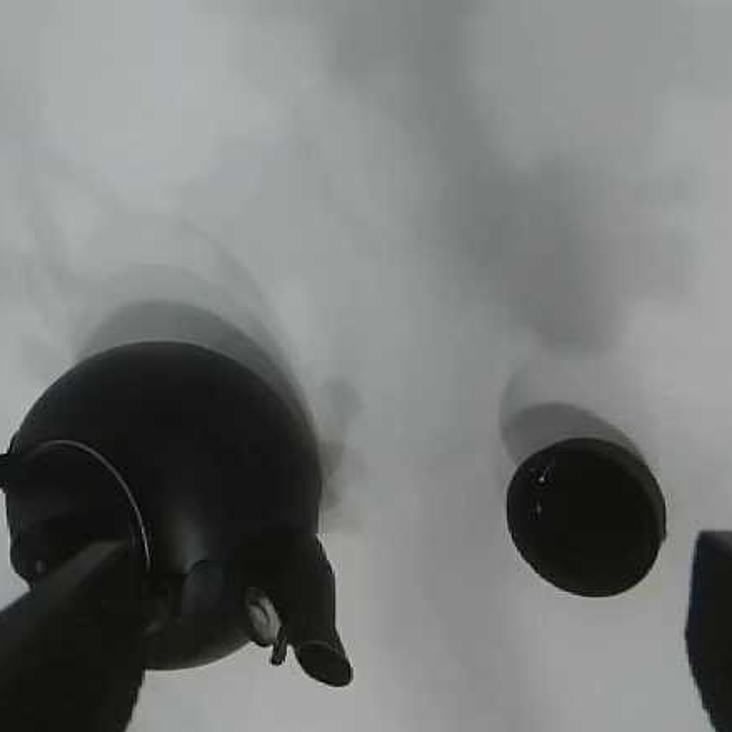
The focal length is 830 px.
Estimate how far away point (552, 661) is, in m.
0.34
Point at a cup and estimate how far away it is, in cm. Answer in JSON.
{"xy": [587, 516], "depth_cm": 31.2}
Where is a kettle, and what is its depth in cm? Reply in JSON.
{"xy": [170, 491], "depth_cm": 29.2}
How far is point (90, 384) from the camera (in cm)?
32.1
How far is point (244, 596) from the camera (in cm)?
28.6
